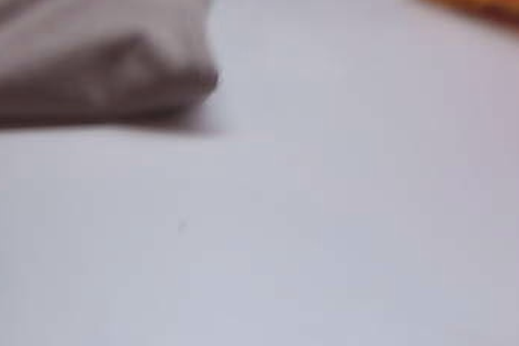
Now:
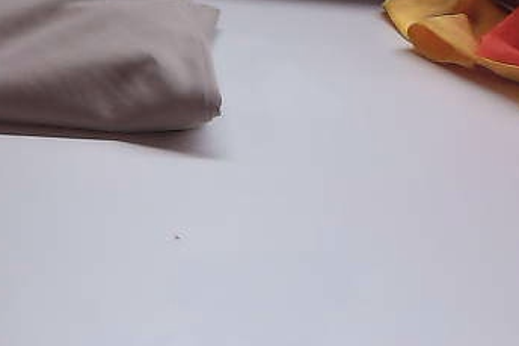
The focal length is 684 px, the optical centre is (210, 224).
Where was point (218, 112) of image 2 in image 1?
[215, 87]
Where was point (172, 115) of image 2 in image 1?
[168, 95]
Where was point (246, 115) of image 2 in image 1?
[248, 85]
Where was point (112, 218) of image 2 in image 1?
[114, 211]
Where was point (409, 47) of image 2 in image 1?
out of view
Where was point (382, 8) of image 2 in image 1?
out of view
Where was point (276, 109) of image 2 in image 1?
[280, 75]
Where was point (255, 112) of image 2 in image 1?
[257, 80]
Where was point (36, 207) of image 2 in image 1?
[35, 208]
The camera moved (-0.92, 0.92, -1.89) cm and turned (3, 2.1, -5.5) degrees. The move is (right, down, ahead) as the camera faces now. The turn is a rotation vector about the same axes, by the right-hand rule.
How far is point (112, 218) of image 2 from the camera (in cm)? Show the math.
Same point in image 1: (114, 211)
Lens distortion: small
With the camera's turn undone = (114, 211) rotated by (-3, -2.1, 5.5) degrees = (88, 236)
Parallax in x = 88 - 112 = -24 px
Pixels from centre = 88 - 210 = -122 px
Depth = (focal length × move right - pixels from centre × move ahead) / parallax = (684 × (-0.92) - (-122) × (-1.89)) / (-24) = (-629.28 - 230.58) / (-24) = -859.86 / (-24) = 35.8 cm
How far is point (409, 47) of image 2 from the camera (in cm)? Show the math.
Same point in image 1: out of view, so can't triangulate
Depth by eye ≈ 61.9 cm
